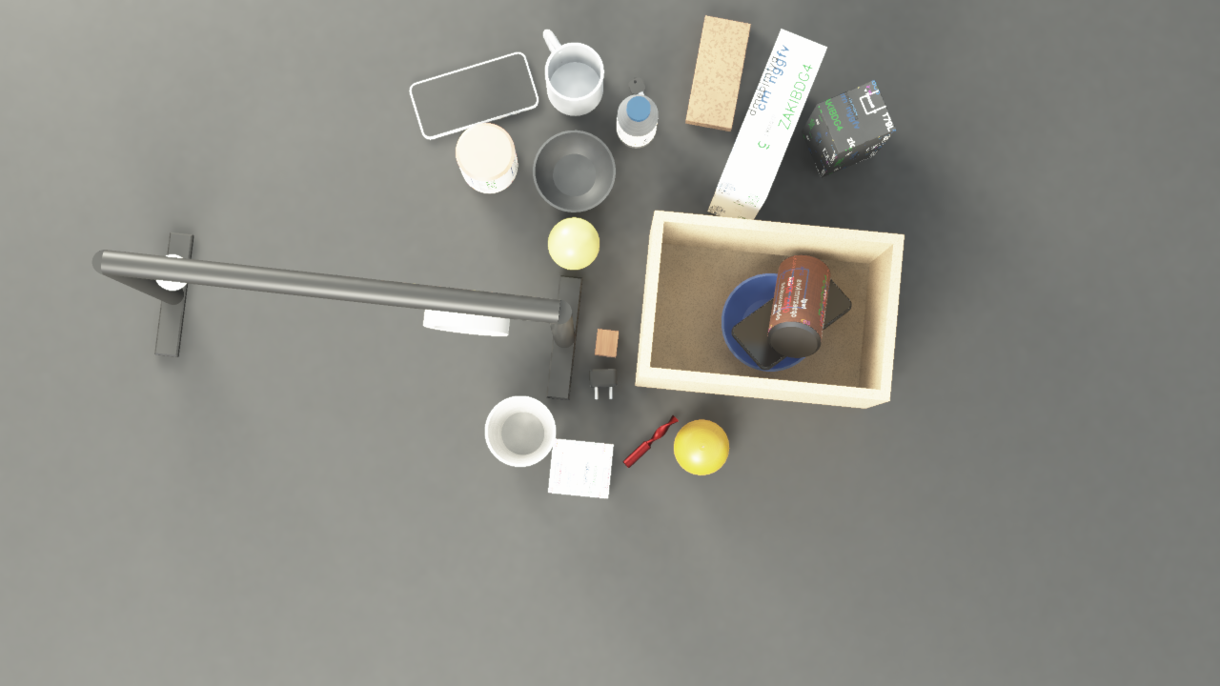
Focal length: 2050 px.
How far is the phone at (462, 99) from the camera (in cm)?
270.5
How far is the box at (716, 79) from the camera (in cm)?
268.9
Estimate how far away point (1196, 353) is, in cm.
266.8
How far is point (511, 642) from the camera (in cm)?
263.5
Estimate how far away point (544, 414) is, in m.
2.59
